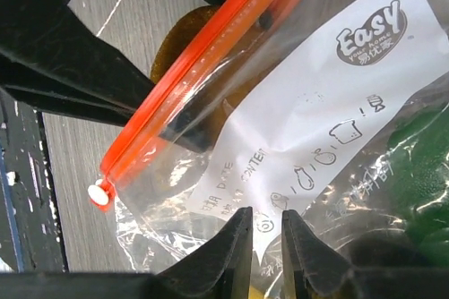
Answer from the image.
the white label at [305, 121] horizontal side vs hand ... Right
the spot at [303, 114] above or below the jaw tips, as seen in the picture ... Above
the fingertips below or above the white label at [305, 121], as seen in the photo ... Below
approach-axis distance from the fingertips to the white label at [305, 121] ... 17 millimetres
